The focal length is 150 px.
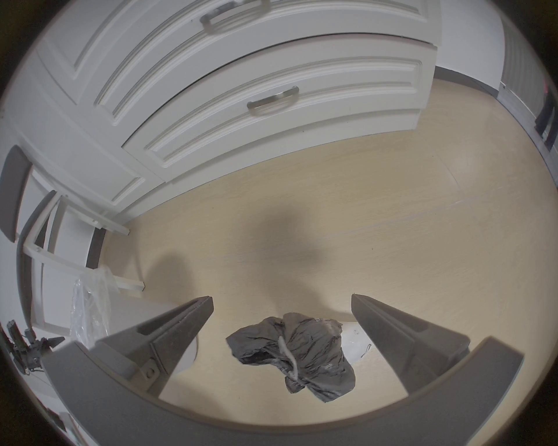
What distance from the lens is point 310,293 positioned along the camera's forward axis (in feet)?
0.823

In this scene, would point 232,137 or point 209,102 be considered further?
point 232,137

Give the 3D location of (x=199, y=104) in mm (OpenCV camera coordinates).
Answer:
(-162, -242, 234)

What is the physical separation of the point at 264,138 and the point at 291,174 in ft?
0.371

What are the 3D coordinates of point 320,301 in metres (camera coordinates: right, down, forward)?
(0.073, 0.135, 0.240)

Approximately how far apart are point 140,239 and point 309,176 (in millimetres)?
694

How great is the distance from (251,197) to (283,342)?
329mm

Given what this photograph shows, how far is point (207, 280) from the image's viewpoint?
1.064 feet

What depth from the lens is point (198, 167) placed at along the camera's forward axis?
1.302 ft

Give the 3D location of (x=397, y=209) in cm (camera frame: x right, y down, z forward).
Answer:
(24.1, -2.9, 25.7)

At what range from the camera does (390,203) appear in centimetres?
26.7

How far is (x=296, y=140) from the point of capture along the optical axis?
36.0 cm

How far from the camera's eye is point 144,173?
35.8 cm

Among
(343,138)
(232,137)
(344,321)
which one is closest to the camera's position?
(344,321)

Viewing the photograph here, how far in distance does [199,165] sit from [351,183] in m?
0.409

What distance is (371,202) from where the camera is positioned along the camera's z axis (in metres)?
0.281

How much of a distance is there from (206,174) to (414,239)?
559mm

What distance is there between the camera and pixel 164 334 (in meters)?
0.042

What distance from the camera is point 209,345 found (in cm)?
25.8

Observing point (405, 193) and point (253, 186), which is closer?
point (405, 193)

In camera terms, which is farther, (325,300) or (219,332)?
(219,332)

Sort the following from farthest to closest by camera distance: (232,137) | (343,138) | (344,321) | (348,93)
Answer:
1. (343,138)
2. (232,137)
3. (348,93)
4. (344,321)

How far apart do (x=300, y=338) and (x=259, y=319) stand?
0.169m
